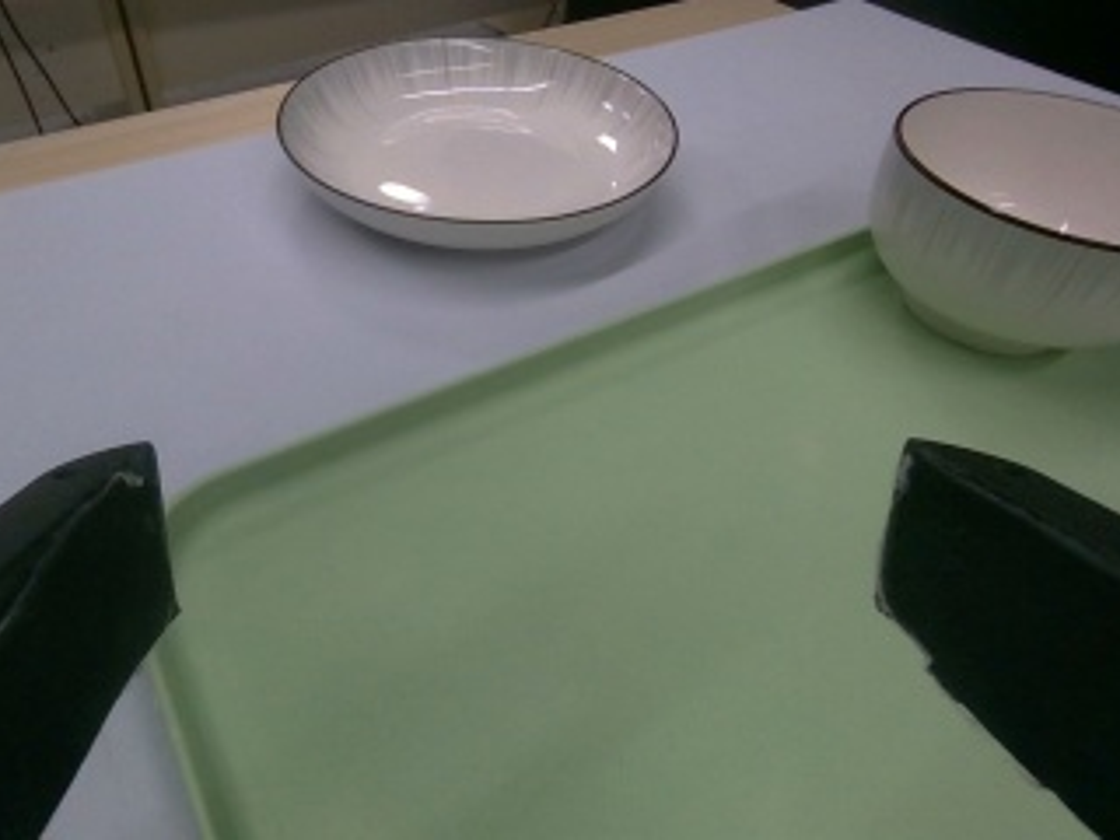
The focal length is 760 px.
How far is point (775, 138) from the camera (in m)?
0.401
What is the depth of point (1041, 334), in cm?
24.7
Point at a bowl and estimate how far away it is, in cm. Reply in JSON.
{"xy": [481, 145], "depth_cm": 37.6}
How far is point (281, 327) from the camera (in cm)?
28.9
